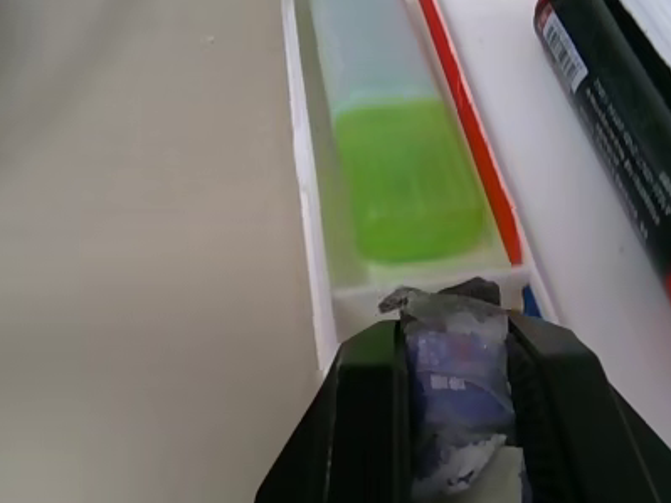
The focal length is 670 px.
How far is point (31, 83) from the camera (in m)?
0.194
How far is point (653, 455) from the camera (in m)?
0.066
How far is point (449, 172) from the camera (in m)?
0.144
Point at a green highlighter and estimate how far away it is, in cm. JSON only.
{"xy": [416, 195], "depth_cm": 14.1}
